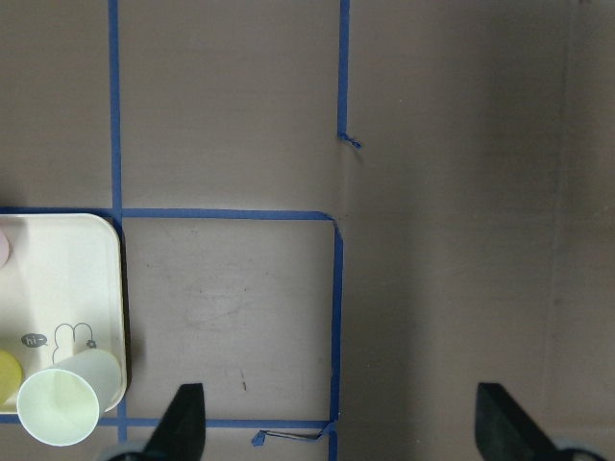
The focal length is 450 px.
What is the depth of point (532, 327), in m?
0.499
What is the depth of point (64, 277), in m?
0.487
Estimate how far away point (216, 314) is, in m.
0.494
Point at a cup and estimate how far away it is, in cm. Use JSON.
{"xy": [62, 400], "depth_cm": 47.3}
